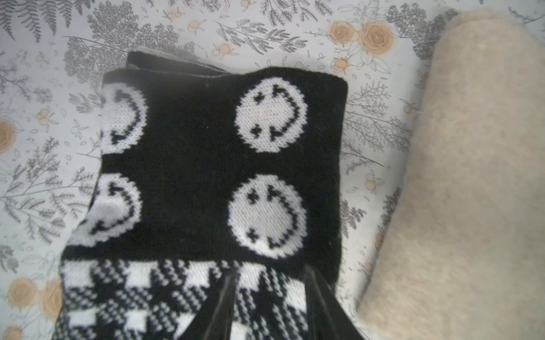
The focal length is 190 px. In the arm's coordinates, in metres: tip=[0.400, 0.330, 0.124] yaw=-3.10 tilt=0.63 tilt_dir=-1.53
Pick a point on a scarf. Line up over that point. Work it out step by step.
Scarf: pixel (218, 165)
Going straight down, the gripper lands at: (270, 251)
Error right in the image ≈ -0.045 m
Error up in the image ≈ 0.066 m
Image right, in the arm's axes = (cos(yaw), sin(yaw)) = (cos(-3.10), sin(-3.10)) = (-0.999, -0.042)
Image up, in the arm's axes = (-sin(yaw), cos(yaw)) = (0.042, -0.999)
Move = error right × image right + error up × image up = -0.045 × (-0.999, -0.042) + 0.066 × (0.042, -0.999) = (0.048, -0.064) m
Target = tip + move = (0.400, 0.330) + (0.048, -0.064) = (0.448, 0.266) m
Distance to move = √(0.048² + (-0.064)²) = 0.080 m
Already lined up (within 0.02 m)? 0.080 ≥ 0.02, so no
